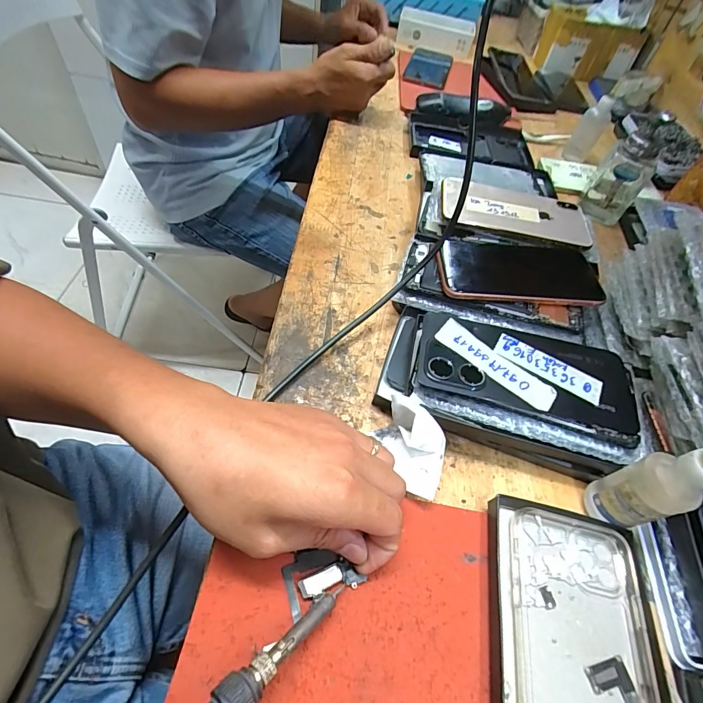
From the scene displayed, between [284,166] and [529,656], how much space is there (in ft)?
3.155

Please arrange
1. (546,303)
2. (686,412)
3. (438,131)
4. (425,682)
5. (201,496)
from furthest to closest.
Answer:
(438,131)
(546,303)
(686,412)
(425,682)
(201,496)

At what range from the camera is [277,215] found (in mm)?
722

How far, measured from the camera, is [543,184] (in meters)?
0.514

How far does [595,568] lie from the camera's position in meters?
0.258

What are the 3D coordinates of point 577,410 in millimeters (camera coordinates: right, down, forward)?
(161, 42, 281)

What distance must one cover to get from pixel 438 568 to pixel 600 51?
87.6 cm

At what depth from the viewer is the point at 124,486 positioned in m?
0.394

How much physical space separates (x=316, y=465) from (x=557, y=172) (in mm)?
539

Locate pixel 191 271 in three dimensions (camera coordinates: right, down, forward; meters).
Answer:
(-0.504, -0.250, 1.243)

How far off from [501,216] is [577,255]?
0.266 ft

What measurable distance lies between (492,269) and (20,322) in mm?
362

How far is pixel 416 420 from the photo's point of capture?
27.4 centimetres

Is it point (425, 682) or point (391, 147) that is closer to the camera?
point (425, 682)

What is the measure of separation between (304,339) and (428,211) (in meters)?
0.193

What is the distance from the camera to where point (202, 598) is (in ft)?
0.725

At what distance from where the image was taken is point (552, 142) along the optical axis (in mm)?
588

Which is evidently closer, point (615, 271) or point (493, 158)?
point (615, 271)

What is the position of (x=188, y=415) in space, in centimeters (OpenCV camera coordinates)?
(-8.4, 3.3, 20.5)

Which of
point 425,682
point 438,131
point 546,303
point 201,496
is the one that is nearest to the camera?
point 201,496

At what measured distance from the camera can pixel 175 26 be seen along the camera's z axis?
453mm

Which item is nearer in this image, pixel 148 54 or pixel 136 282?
pixel 148 54

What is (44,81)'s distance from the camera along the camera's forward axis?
45.35 inches
